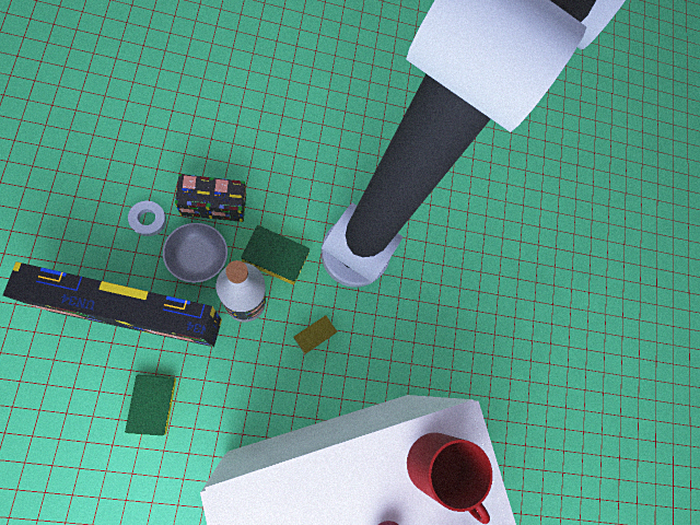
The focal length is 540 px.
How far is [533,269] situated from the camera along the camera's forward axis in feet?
3.805

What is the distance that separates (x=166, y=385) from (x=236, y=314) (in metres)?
0.186

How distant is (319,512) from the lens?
65.6cm

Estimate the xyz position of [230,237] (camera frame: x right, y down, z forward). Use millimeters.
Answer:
(-235, -49, 1079)

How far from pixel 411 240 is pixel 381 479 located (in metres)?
0.568

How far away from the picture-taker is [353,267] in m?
0.996

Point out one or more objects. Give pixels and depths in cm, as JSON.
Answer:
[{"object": "bottle", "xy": [242, 291], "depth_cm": 82.8}, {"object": "bowl", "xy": [195, 253], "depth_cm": 105.9}, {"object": "sponge", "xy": [150, 405], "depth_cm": 96.6}]

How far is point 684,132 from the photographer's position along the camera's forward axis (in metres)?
1.303

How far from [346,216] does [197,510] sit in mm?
581

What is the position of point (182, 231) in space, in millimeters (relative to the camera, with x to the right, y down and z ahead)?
(-319, -60, 1049)

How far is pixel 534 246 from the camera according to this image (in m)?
1.172

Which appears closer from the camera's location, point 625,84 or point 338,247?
point 338,247

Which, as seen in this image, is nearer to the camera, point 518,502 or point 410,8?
point 518,502

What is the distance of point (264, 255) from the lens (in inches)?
40.93

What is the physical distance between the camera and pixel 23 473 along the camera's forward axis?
94.2 centimetres

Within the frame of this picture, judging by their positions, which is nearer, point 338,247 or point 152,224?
point 338,247

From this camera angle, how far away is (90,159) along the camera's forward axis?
107.4 centimetres

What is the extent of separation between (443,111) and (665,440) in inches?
39.30
